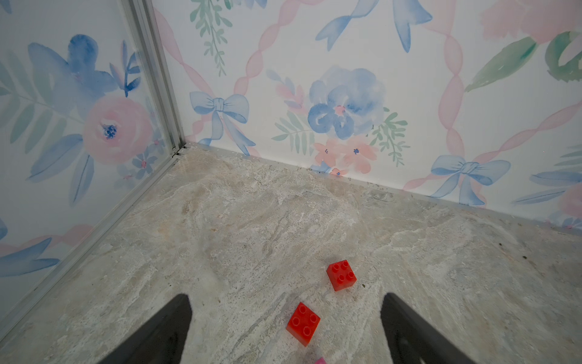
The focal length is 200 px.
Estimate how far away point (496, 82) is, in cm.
34.1
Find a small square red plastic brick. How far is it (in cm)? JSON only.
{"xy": [304, 321], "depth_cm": 25.5}
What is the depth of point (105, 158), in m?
0.373
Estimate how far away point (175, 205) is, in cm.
38.3
